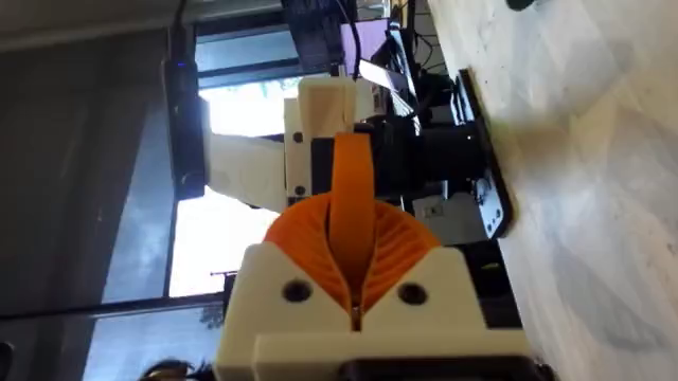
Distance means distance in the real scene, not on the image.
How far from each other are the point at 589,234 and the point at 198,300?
1.909m

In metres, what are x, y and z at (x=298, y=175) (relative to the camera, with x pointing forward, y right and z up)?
(0.278, -0.032, 0.007)

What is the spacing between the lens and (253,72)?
237.5cm

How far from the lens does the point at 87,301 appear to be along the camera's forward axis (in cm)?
189.1

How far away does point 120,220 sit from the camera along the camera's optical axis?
203.2 centimetres

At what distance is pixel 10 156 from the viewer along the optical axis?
2.197 meters

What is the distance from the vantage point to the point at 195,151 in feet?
1.110

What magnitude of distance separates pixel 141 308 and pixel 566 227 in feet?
6.659

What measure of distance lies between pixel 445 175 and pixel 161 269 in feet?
6.158

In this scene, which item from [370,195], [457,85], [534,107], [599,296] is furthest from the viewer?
[457,85]

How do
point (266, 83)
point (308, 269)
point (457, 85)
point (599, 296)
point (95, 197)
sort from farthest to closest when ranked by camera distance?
1. point (266, 83)
2. point (95, 197)
3. point (457, 85)
4. point (599, 296)
5. point (308, 269)

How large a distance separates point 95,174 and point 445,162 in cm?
226.5

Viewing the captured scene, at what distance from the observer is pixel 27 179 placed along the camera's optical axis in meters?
2.139

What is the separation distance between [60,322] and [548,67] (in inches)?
91.28

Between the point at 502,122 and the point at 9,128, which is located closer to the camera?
the point at 502,122

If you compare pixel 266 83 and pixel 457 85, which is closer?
pixel 457 85

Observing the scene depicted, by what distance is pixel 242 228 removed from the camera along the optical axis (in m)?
2.044

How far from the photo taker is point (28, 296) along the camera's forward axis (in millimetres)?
1914

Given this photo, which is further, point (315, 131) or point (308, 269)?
point (315, 131)

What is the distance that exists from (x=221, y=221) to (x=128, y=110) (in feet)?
2.994

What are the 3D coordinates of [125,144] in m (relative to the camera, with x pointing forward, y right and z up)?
(2.198, -1.238, 0.231)

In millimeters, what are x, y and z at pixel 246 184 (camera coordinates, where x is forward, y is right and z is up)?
(323, -81, 0)

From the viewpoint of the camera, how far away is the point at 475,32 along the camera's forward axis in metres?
0.413
